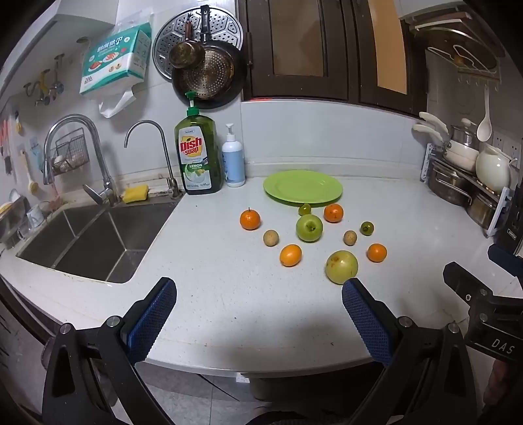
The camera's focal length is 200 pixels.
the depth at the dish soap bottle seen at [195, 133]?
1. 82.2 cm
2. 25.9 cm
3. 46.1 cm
3.
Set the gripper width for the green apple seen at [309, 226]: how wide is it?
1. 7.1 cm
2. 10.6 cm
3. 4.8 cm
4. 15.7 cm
3.
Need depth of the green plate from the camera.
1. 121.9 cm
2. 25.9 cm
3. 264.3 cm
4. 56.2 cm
4.
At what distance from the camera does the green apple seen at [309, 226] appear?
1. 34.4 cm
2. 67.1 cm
1.
